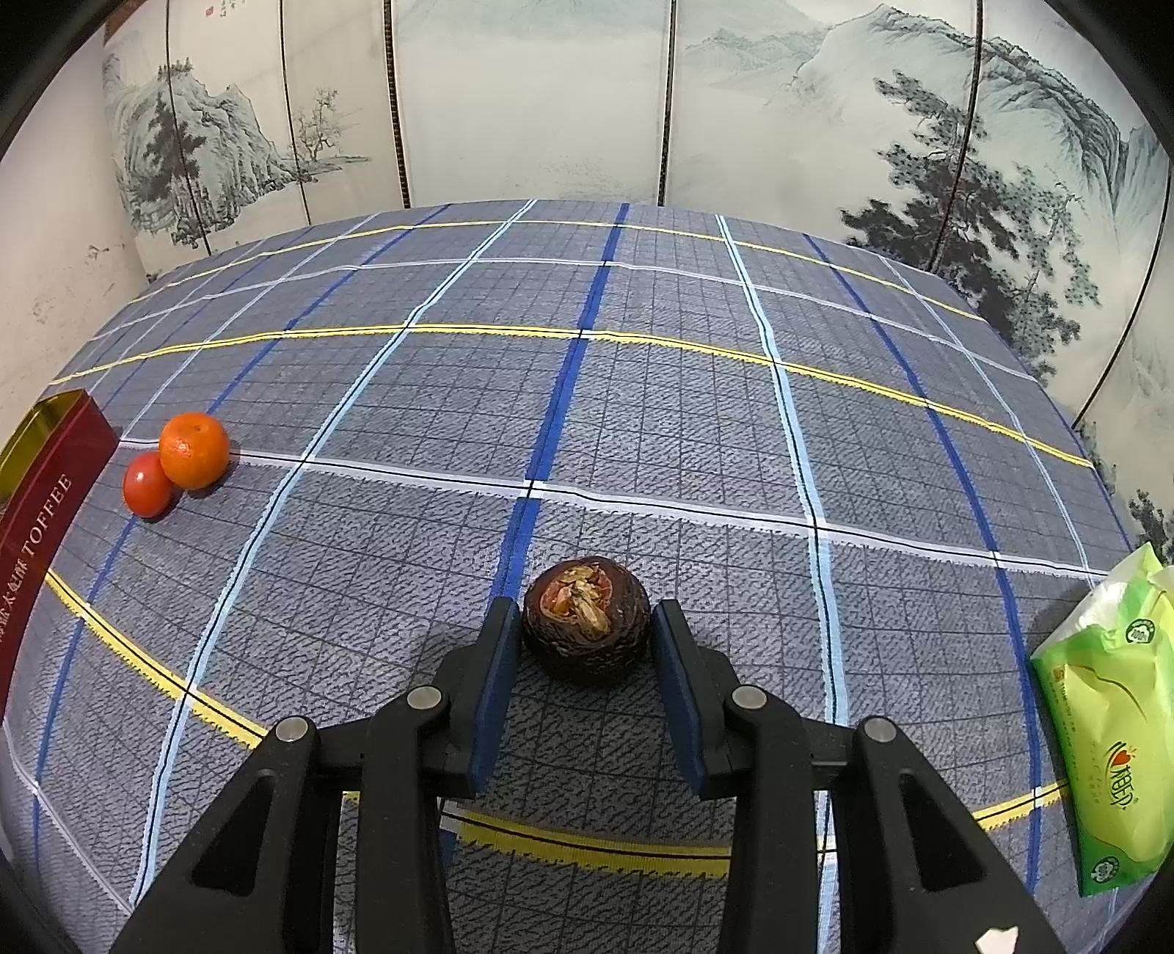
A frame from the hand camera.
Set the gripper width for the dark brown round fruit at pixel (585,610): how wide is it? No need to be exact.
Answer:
33 mm
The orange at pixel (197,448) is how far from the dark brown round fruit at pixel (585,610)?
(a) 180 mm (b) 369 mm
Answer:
(a)
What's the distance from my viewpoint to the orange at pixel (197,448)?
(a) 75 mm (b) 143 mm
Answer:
(b)
